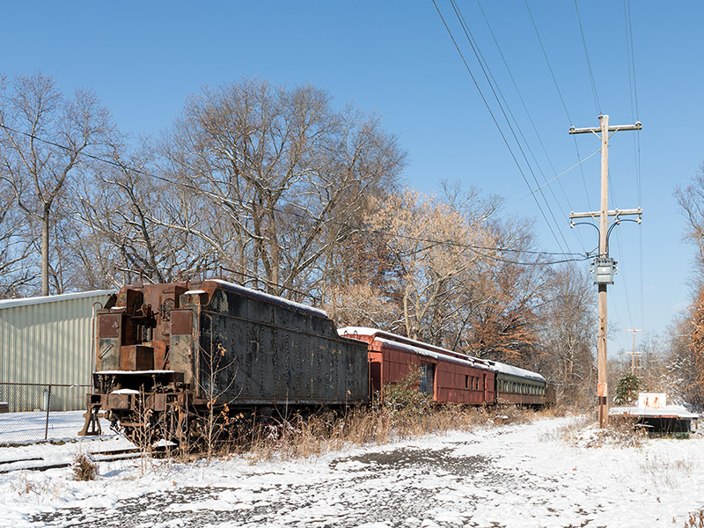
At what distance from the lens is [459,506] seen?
330 inches

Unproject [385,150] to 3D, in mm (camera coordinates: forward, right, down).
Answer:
(40233, 2126, -7145)

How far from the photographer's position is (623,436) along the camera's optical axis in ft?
55.1

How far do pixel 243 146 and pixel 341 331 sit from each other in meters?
17.3

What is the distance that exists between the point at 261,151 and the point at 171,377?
2572 centimetres

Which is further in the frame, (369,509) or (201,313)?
(201,313)

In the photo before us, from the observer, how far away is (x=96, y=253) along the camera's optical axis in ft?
145

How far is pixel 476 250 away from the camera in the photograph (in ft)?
119

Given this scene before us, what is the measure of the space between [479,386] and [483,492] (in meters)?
22.0

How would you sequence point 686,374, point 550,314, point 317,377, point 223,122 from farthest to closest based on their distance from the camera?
point 550,314 → point 686,374 → point 223,122 → point 317,377

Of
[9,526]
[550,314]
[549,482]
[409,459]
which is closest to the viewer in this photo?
[9,526]

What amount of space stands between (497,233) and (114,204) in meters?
29.4

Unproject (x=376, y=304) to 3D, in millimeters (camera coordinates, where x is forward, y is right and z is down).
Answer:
(35646, 1346, 2222)

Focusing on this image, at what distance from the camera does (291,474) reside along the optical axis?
10861 mm

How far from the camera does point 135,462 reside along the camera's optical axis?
36.6 ft

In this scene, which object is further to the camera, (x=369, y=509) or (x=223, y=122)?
(x=223, y=122)

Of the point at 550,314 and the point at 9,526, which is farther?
the point at 550,314

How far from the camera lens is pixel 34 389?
81.7ft

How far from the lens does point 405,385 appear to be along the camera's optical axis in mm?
21377

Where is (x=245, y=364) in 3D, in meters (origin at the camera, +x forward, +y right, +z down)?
(13.64, -2.25, 2.14)

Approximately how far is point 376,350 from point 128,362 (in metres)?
9.95

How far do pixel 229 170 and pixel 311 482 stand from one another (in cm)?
2895

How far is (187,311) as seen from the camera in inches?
485
